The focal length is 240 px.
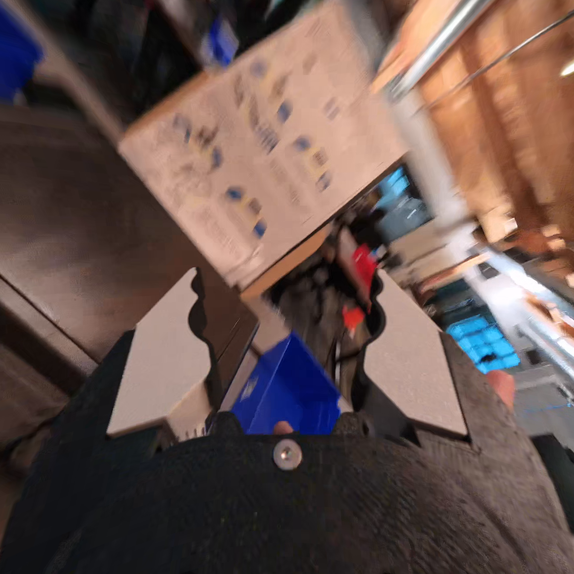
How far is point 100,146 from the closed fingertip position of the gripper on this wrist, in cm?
20.4

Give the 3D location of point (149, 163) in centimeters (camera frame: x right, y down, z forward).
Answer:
(-22.0, -19.9, 38.6)

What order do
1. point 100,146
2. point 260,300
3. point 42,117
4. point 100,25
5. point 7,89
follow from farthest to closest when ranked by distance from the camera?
point 100,25 → point 260,300 → point 7,89 → point 100,146 → point 42,117

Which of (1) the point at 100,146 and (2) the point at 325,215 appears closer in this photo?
(1) the point at 100,146

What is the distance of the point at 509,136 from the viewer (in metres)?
4.001

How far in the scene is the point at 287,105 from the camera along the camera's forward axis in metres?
0.417

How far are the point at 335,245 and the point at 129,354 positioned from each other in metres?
1.848

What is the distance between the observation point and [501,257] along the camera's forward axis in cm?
469.6

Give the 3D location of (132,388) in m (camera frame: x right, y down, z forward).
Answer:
(-0.043, 0.028, 0.066)

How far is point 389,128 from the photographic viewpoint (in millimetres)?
482

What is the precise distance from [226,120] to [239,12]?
837 millimetres

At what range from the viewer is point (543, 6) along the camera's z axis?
8.172 feet

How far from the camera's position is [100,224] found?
0.176 m

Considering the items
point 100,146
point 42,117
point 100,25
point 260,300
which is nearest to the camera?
point 42,117

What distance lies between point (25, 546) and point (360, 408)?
7.8 centimetres

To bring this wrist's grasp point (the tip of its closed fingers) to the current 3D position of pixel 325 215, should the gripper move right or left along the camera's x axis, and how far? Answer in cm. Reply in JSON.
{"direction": "right", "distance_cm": 7.4}

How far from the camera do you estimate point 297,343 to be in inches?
22.54

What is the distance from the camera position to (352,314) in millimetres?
3602

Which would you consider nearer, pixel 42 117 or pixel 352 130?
pixel 42 117

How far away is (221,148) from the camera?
409 mm

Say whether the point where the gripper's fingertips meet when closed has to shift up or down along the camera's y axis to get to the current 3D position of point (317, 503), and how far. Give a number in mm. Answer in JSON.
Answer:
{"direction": "down", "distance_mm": 53}

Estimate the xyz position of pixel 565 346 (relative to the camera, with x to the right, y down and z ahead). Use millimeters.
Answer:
(5252, 1125, 4542)

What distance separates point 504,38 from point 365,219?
2539 mm

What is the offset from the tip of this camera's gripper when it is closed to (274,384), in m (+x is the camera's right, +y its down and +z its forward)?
(-0.029, 0.248, 0.427)

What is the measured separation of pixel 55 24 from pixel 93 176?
2.538m

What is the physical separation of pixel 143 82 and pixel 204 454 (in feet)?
9.145
